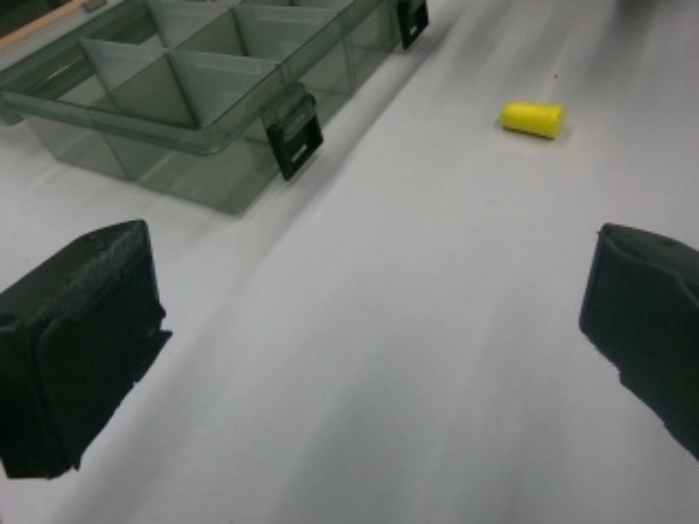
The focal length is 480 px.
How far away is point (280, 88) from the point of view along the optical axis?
18.3 centimetres

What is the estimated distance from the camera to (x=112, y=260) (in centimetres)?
7.4

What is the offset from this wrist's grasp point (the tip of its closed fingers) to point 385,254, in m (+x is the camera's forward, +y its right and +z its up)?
(0.057, 0.006, 0.005)

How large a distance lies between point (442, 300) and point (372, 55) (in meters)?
0.151

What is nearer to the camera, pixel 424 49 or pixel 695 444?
pixel 695 444

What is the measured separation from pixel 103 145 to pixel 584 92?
0.215m

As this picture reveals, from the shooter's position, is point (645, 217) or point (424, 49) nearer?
point (645, 217)

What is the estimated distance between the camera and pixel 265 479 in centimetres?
12.3

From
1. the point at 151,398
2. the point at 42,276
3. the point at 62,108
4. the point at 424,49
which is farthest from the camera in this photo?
the point at 424,49

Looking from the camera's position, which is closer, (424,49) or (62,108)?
(62,108)

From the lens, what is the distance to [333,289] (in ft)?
0.531

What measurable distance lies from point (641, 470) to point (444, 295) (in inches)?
2.68

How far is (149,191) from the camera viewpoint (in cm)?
21.2

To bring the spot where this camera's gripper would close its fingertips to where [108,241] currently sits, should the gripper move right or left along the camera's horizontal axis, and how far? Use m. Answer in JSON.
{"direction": "left", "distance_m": 0.046}

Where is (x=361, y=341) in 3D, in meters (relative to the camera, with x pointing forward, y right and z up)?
(0.147, 0.004, -0.025)

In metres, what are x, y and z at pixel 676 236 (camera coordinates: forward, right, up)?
(0.157, 0.107, 0.008)

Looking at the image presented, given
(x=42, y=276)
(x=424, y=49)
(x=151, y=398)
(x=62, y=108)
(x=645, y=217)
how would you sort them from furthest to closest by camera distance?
1. (x=424, y=49)
2. (x=62, y=108)
3. (x=645, y=217)
4. (x=151, y=398)
5. (x=42, y=276)

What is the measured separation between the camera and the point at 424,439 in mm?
125

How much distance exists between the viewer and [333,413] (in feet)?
0.435

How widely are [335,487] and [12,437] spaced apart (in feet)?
0.258

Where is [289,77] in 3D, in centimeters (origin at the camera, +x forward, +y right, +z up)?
(18.6, -2.4, 7.3)

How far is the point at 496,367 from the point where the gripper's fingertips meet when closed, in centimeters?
5.1

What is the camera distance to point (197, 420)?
5.37 inches

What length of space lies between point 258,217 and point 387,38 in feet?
0.432

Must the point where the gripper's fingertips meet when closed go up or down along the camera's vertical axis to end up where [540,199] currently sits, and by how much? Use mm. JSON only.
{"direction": "up", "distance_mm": 25}

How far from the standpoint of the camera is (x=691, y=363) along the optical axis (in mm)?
71
